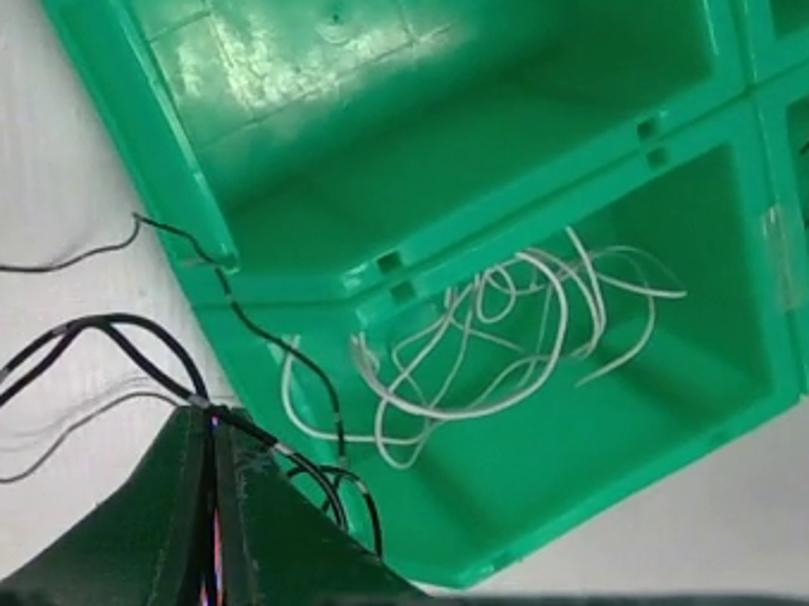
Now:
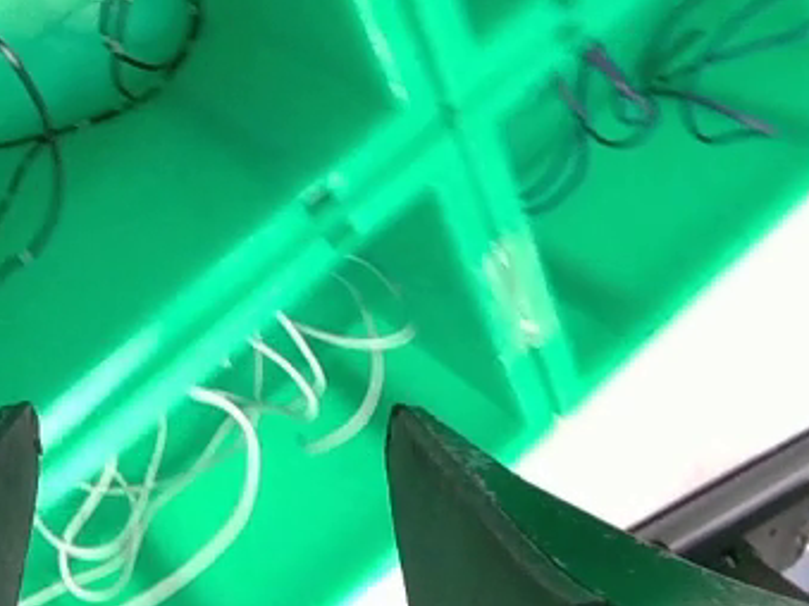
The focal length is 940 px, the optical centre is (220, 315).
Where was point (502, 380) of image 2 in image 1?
[756, 333]
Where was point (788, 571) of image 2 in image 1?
out of view
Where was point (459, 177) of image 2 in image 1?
[751, 140]
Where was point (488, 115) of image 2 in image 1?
[779, 100]
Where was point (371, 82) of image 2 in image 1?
[694, 45]
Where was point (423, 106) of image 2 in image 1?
[731, 77]
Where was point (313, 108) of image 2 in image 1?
[646, 74]
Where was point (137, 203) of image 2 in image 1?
[505, 126]
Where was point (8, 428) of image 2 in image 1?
on the gripper
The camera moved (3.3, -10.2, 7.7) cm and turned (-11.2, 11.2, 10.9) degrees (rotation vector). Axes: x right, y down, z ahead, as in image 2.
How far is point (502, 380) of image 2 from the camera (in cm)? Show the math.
In image 1: (756, 333)
Lens distortion: small
Corrected for the turn = (756, 333) rotated by (11.2, -11.2, -10.9) degrees = (522, 75)
Shift in y = 75 - 380 = -305 px
Pixels from centre = 75 - 315 = -240 px
Depth = (focal length × move down - pixels from centre × move ahead) / shift = (940 × (-10.2) - (-240) × 7.7) / (-305) = (-9588 - (-1848)) / (-305) = -7740 / (-305) = 25.4 cm
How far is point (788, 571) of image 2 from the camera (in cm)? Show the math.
In image 1: out of view, so can't triangulate
Depth ≈ 63.9 cm
